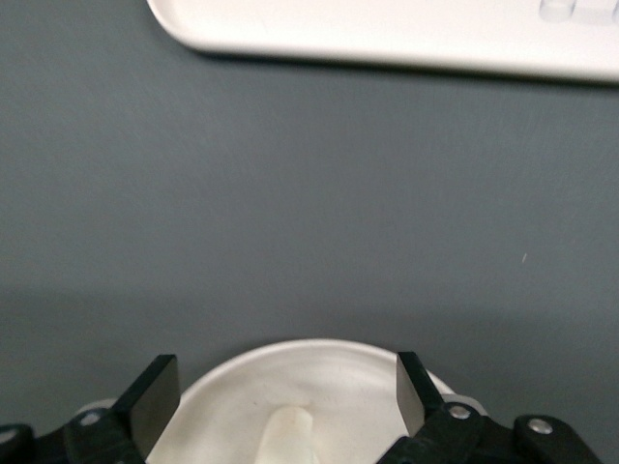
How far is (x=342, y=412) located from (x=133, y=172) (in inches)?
7.36

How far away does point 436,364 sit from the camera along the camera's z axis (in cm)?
22.3

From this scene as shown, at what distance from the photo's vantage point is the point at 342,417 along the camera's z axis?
220mm

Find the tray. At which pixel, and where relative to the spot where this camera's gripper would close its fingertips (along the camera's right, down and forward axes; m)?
(387, 29), offset (0.052, -0.178, 0.045)

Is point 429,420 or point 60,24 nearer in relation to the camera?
point 429,420

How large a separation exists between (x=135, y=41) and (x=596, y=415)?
35.1 cm

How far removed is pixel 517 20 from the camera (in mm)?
208

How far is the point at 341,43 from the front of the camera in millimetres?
210

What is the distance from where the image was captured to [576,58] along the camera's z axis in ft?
0.684

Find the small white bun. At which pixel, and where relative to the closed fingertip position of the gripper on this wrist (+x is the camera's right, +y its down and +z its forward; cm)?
(291, 436), offset (-0.1, 5.1, 4.6)

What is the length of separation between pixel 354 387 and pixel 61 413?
0.587 ft

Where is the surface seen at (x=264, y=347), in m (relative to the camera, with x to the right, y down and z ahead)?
(-0.027, 0.063, 0.211)

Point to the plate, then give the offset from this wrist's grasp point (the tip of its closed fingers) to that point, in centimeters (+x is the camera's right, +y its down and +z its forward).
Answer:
(338, 388), offset (2.6, 2.7, 5.4)

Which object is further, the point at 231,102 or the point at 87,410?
the point at 231,102

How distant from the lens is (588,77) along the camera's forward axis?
0.210m

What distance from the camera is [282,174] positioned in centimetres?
21.8

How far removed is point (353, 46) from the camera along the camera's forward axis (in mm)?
210

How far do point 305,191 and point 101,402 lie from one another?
0.554 ft

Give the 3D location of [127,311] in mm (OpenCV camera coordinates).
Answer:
(-111, 45, 223)

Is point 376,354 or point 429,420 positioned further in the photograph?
point 376,354
